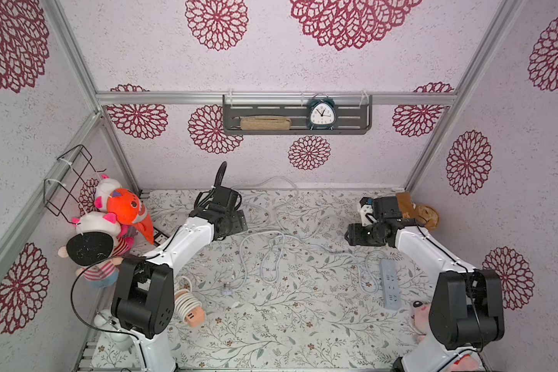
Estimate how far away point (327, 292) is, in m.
0.95
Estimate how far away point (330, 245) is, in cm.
106.5
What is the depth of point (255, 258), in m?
1.03
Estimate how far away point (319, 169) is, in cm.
121.5
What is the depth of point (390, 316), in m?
0.89
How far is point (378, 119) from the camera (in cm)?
103.5
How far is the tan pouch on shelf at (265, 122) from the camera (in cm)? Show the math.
Actual size ≈ 16.4 cm
Edge pixels: (239, 122), (291, 122)
Size in pixels = 291 - 239 = 52 px
Focal length ≈ 290 px
Distance = focal length * actual size / size in pixels = 290 * 16.4 / 52 = 91.5 cm
